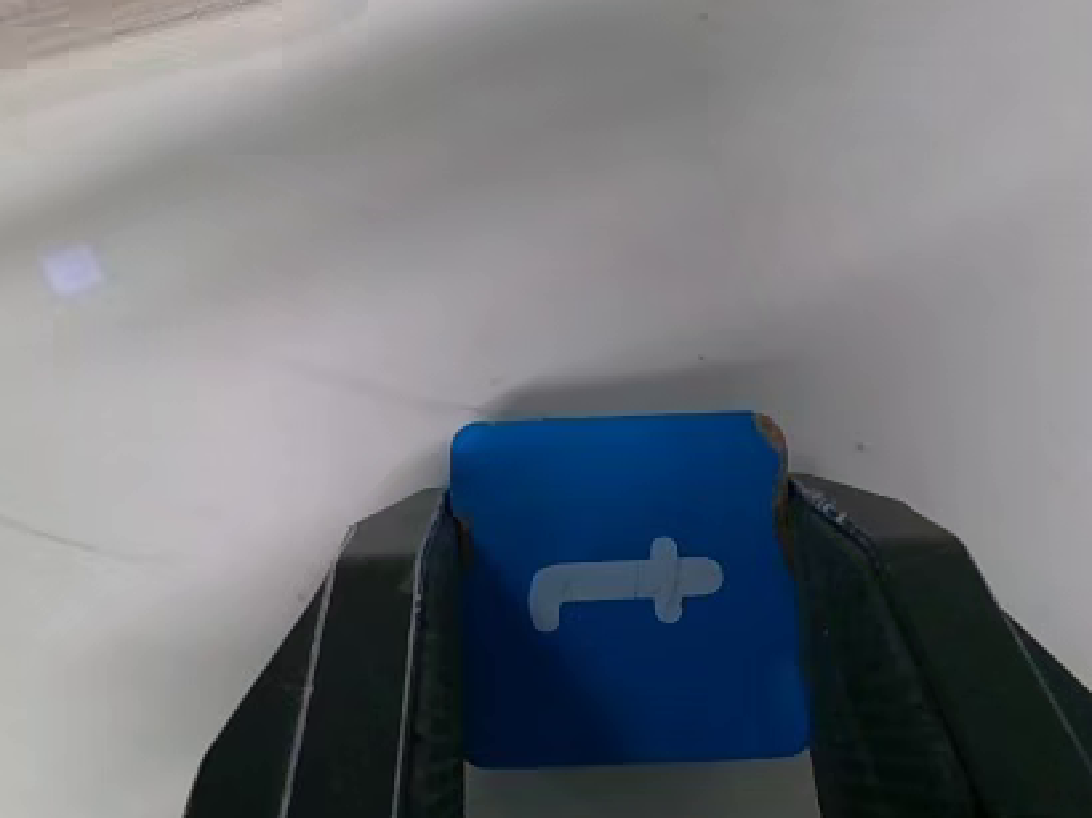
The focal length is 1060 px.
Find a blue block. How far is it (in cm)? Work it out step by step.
Position in the image: (629, 624)
Endpoints: (618, 420), (639, 761)
Size in pixels = √((639 - 618)² + (761 - 420)²) = 342 px
Real size ≈ 3.0 cm
Distance = focal length × real size / size in pixels = 1060 × 3.0 / 342 = 9.3 cm
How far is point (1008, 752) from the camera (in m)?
0.061
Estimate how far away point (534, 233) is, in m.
0.117
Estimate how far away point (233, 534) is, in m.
0.108
